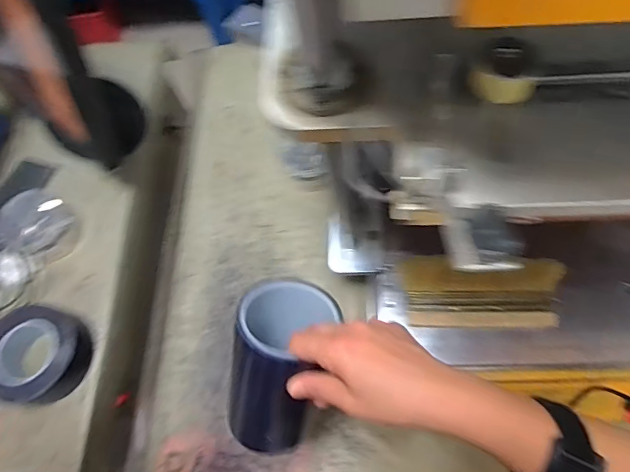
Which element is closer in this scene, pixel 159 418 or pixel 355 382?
pixel 355 382

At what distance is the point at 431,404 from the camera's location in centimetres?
28.6

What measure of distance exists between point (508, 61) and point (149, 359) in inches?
24.47

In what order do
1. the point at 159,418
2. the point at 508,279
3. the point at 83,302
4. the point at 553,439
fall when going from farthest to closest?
the point at 83,302 > the point at 159,418 > the point at 508,279 > the point at 553,439

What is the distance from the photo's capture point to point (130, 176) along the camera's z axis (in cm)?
75.0

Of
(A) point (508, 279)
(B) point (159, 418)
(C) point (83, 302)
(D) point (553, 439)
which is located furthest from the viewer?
(C) point (83, 302)

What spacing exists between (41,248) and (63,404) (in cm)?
23.3

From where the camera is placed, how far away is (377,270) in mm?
567

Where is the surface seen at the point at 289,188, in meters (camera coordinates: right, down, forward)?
(-0.041, -0.078, 0.725)

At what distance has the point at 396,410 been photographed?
285mm

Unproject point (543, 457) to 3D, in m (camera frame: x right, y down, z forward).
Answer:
(0.149, 0.144, 0.272)

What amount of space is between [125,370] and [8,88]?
1.831ft

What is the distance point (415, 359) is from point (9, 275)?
68.8cm

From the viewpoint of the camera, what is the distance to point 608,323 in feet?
1.787

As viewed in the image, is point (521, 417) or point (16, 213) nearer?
point (521, 417)

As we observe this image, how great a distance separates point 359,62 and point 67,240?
623 millimetres

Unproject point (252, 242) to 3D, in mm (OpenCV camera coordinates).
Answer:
(-98, 11, 708)

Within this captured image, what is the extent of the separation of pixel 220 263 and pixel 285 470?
30.9 centimetres

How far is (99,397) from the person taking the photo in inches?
26.20

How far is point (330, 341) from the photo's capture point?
312mm

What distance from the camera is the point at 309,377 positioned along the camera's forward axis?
34.1 cm

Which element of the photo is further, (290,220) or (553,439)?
(290,220)

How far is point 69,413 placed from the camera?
0.637m
